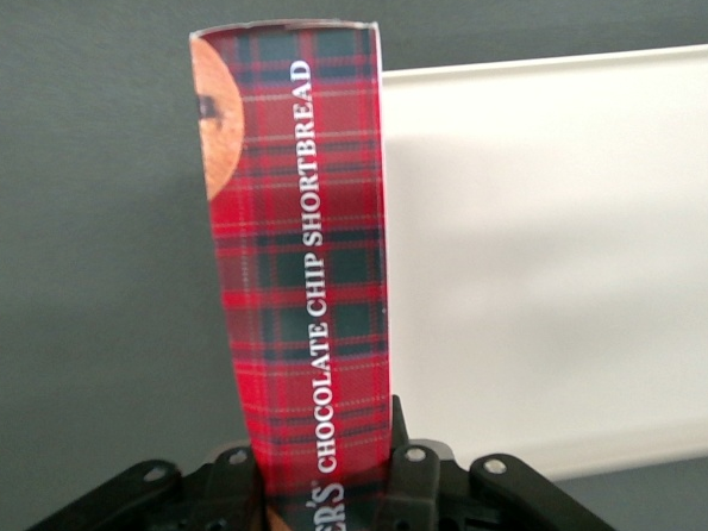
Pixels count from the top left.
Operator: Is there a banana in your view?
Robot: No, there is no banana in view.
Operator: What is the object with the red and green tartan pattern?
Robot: A box of chocolate chip shortbread
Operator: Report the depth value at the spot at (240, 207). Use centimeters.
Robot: 10.1 cm
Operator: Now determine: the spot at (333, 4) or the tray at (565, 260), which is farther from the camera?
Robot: The tray at (565, 260)
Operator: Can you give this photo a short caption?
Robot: Tartan shortbread box held in a black gripper
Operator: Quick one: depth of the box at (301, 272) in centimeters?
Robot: 10.5 cm
